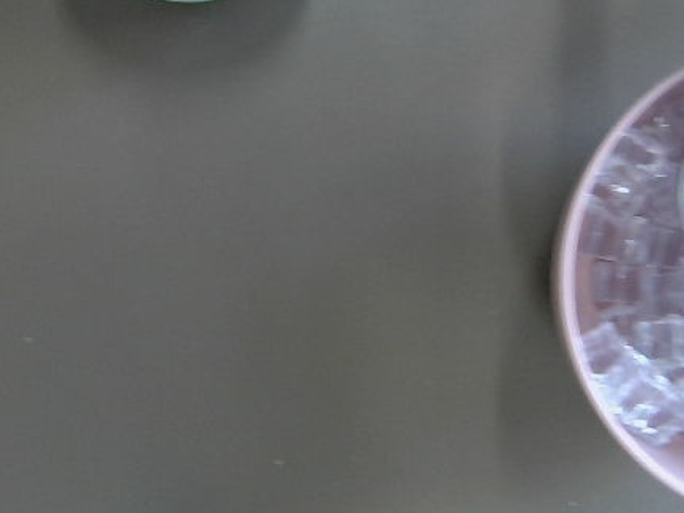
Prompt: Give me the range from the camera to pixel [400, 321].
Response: 15.2 inches

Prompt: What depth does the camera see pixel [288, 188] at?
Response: 15.3 inches

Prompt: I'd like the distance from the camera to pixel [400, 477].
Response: 15.1 inches

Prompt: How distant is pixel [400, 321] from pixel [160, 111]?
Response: 6.7 inches

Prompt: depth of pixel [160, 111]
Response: 15.3 inches

